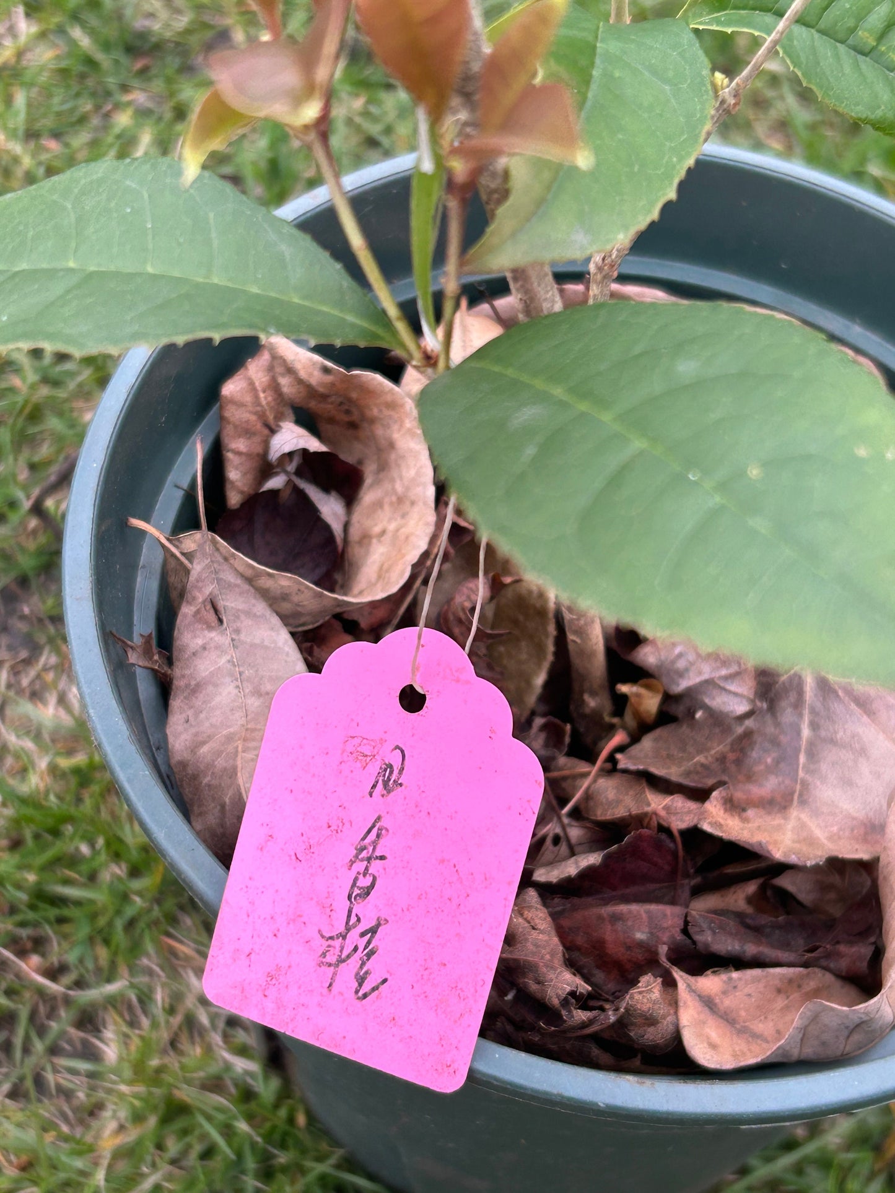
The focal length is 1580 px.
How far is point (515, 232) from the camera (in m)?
0.23
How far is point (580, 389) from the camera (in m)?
0.24
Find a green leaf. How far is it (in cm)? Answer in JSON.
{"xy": [622, 145], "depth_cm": 24.2}
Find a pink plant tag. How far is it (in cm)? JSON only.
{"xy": [379, 859], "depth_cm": 27.7}
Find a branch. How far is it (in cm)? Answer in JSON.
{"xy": [360, 244], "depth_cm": 25.6}
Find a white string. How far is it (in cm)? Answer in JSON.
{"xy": [430, 590], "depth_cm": 26.9}
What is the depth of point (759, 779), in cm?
31.1
